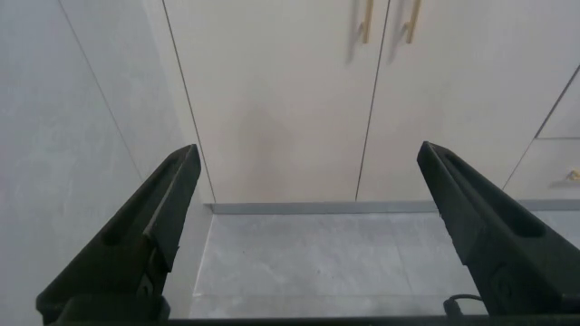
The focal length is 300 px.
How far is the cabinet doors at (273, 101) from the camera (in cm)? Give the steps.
Actual size: about 39.6 cm
Endpoints: (190, 101), (371, 101)
Size in pixels = 371 - 190 = 181 px
Depth = focal length * actual size / size in pixels = 300 * 39.6 / 181 = 65.6 cm
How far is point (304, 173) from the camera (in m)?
0.79
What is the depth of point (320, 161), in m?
0.76
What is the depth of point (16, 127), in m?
0.30
